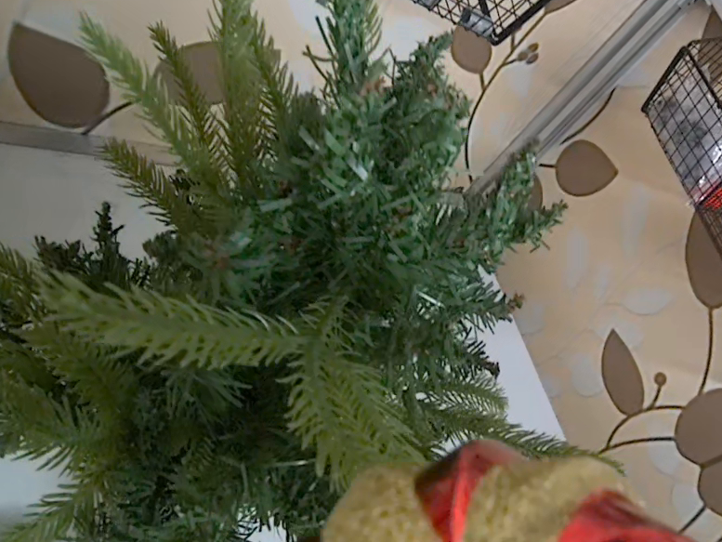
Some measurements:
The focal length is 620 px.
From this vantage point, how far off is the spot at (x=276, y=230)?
That's 23.5 centimeters.

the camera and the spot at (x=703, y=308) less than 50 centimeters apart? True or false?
False

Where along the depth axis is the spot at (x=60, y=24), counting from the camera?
Roughly 57.0 centimeters.

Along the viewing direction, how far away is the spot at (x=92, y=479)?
26.7 centimeters.

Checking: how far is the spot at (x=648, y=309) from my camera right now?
It's about 75.3 centimeters away.

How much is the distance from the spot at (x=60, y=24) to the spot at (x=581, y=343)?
Estimated: 64.2 centimeters.

